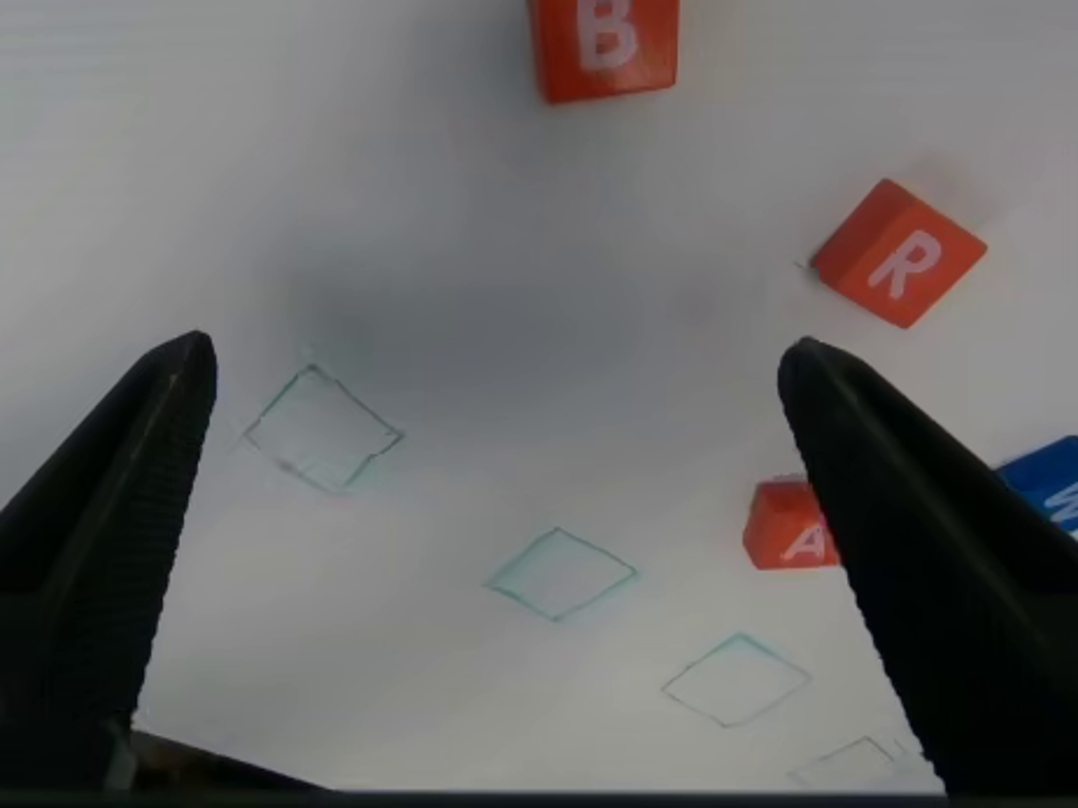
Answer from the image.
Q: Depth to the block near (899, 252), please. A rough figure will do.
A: The block near (899, 252) sits about 19 centimeters away.
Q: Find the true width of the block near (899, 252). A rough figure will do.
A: roughly 3 centimeters
